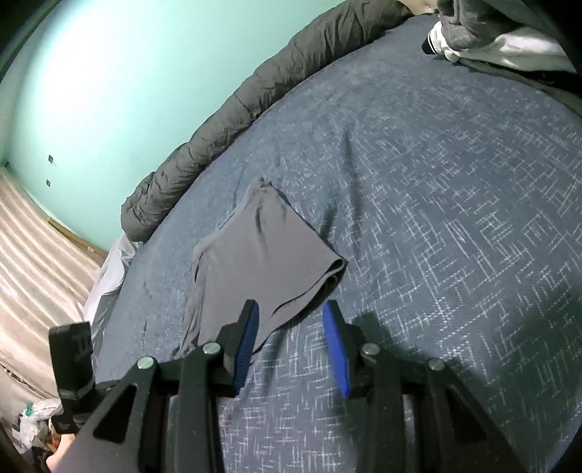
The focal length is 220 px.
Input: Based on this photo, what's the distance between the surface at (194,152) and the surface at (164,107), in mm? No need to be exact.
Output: 504
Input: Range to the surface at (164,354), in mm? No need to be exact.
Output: 289
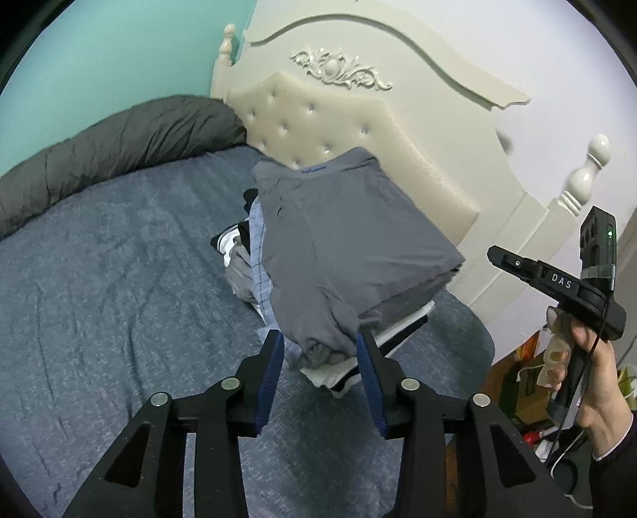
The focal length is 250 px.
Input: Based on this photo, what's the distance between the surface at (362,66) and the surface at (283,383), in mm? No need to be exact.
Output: 704
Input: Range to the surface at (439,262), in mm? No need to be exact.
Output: 226
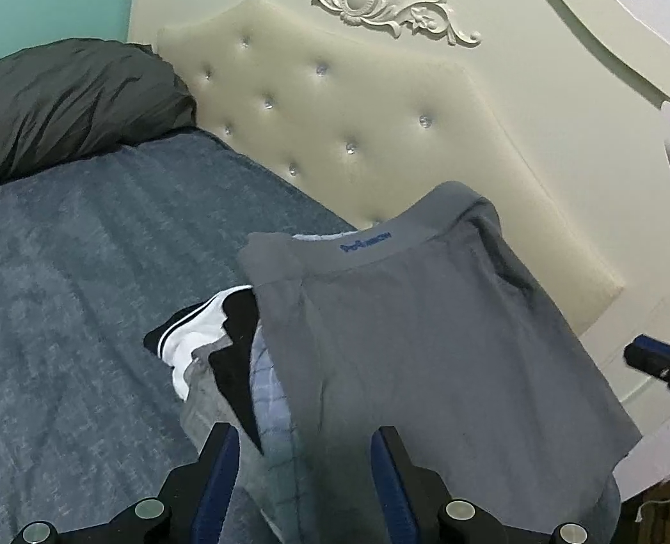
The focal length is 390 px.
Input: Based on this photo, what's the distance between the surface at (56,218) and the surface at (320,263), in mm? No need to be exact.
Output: 520
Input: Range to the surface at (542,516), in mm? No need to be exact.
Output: 133
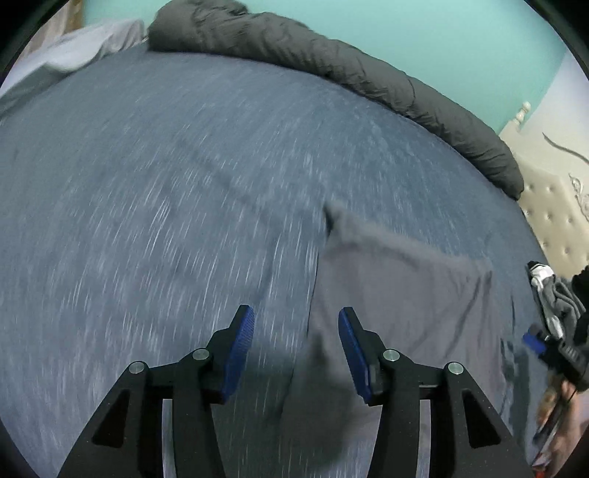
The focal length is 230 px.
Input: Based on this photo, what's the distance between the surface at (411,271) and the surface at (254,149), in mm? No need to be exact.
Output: 229
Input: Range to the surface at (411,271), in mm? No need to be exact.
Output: 224
